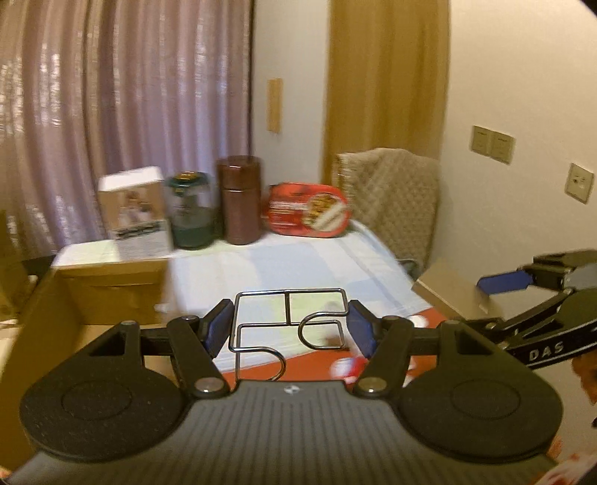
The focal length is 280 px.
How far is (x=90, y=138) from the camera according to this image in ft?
3.46

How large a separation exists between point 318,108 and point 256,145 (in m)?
0.69

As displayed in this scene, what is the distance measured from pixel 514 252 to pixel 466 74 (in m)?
0.62

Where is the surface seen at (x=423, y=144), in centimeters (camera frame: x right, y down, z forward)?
(46.6, -32.7, 87.1)

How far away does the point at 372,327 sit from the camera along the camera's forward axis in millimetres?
106

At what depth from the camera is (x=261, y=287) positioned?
0.53 metres

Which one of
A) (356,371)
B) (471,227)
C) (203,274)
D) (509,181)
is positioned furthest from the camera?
(471,227)

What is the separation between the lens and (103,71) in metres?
0.93

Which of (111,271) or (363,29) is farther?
(363,29)

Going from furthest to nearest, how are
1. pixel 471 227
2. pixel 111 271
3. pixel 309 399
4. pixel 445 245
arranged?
pixel 445 245 → pixel 471 227 → pixel 111 271 → pixel 309 399

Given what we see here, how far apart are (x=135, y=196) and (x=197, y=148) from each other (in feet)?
3.09

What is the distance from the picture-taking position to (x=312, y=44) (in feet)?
2.22

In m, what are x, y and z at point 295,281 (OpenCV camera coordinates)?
(0.007, 0.086, 0.544)

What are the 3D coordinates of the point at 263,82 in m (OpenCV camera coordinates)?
(-0.130, -0.698, 1.121)

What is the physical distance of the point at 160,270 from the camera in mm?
368

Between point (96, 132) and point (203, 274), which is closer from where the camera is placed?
point (203, 274)

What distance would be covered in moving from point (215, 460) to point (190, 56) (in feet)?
4.96

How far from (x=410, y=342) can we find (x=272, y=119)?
1.08 metres

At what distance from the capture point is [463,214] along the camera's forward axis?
0.87 metres

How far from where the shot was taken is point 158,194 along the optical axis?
1.723 feet

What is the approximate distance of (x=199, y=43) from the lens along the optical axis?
1084 millimetres

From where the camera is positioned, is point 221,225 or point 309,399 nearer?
point 309,399

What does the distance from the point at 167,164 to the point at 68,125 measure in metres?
0.63
